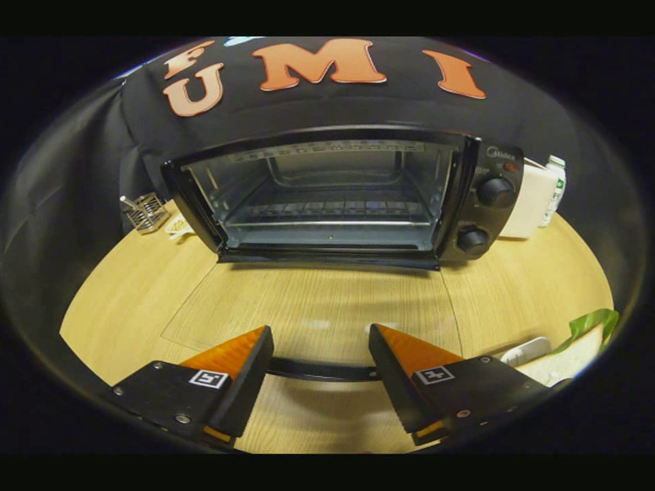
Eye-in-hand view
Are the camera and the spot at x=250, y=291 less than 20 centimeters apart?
No
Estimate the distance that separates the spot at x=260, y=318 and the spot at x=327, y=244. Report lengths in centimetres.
Going straight from the spot at x=260, y=318 to the spot at x=327, y=244 covers 13.2 centimeters.
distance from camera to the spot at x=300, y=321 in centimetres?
Along the camera's viewing axis, the spot at x=300, y=321 is 23.1 centimeters out.
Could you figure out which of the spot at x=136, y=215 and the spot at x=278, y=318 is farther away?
Of the pair the spot at x=136, y=215 and the spot at x=278, y=318, the one farther out is the spot at x=136, y=215.
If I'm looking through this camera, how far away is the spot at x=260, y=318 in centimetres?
The spot at x=260, y=318 appears at a camera distance of 23.9 centimeters.
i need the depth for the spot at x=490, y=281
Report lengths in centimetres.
The scene depth at the spot at x=490, y=281 is 23.3 centimeters.
